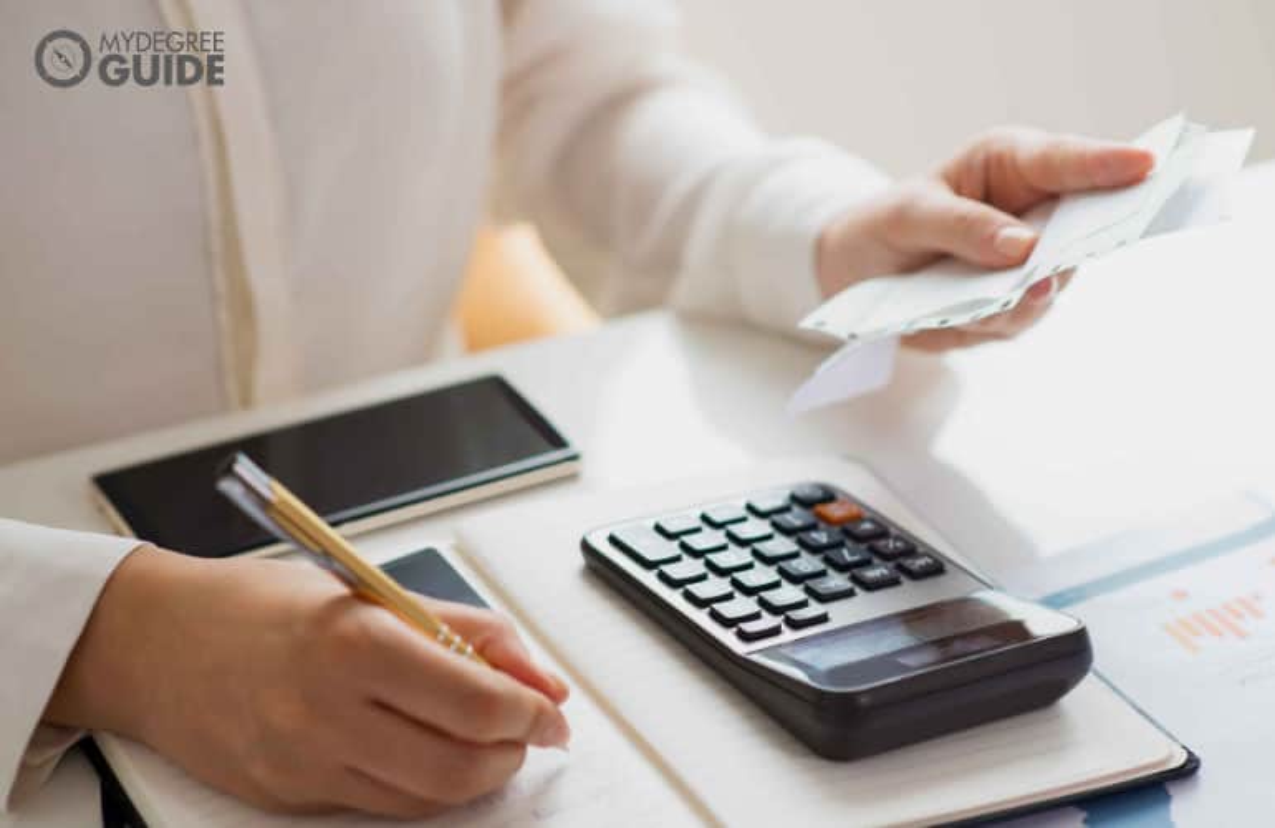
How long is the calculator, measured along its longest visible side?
Around 14.0 centimetres, longest side.
